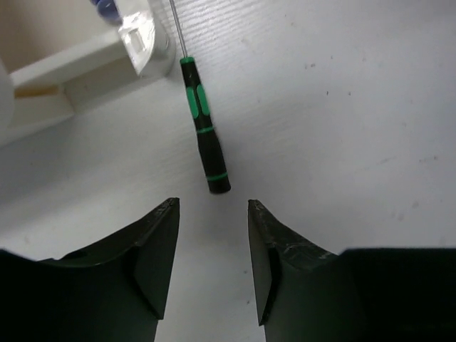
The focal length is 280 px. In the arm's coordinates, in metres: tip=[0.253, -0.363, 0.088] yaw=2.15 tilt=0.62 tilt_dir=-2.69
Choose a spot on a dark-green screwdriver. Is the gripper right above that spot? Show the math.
Dark-green screwdriver: at (209, 147)
Going straight down, the gripper lands at: (208, 174)
Gap right in the picture ≈ 0.001 m
Gap up in the picture ≈ 0.021 m
Picture right, in the arm's axes = (cos(yaw), sin(yaw)) = (cos(2.15), sin(2.15)) = (-0.547, 0.837)
Picture up, in the arm's axes = (-sin(yaw), cos(yaw)) = (-0.837, -0.547)
Move = gap right × picture right + gap up × picture up = 0.001 × (-0.547, 0.837) + 0.021 × (-0.837, -0.547) = (-0.018, -0.011) m
Goal = tip + move = (0.253, -0.363) + (-0.018, -0.011) = (0.235, -0.374) m
Length of the move = √((-0.018)² + (-0.011)²) = 0.021 m
Lined up (within 0.02 m)? 0.021 ≥ 0.02, so no
